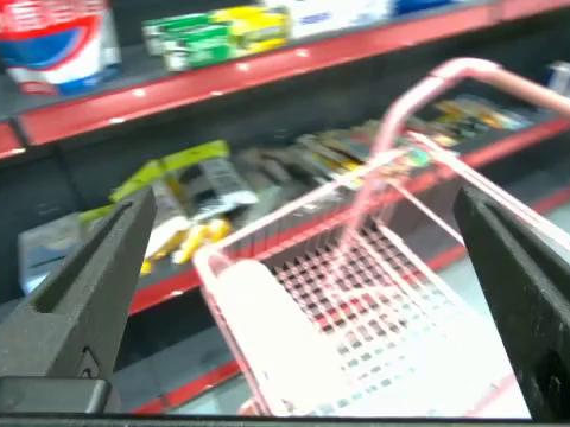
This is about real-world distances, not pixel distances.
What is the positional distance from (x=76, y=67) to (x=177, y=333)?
2.759 ft

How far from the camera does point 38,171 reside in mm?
815

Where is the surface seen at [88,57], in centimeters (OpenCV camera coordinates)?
(-25.4, -20.2, 49.4)

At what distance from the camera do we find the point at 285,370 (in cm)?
45.5

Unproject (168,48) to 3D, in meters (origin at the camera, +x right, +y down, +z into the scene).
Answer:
(-0.159, -0.224, 0.521)

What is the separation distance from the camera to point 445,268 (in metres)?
1.41

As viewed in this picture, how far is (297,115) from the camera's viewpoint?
1051 mm

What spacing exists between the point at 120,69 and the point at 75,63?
7.3 centimetres

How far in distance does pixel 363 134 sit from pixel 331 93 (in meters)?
0.14

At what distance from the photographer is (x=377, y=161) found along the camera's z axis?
680mm

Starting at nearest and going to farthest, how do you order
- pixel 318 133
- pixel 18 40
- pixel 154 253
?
pixel 18 40
pixel 154 253
pixel 318 133

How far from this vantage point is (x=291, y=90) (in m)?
1.00

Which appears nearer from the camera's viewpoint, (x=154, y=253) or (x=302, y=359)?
(x=302, y=359)

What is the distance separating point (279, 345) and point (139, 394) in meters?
0.77

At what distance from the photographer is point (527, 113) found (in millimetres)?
1180

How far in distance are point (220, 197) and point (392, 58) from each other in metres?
0.64

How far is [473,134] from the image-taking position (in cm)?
111.5

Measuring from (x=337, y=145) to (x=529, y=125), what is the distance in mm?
577

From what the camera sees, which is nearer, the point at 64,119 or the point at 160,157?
the point at 64,119

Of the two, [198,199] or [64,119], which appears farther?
[198,199]

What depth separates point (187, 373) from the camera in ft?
3.55

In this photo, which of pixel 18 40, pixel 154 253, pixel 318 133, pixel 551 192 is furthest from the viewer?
pixel 551 192

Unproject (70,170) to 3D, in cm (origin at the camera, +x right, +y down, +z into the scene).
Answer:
(-47.5, -9.7, 84.8)
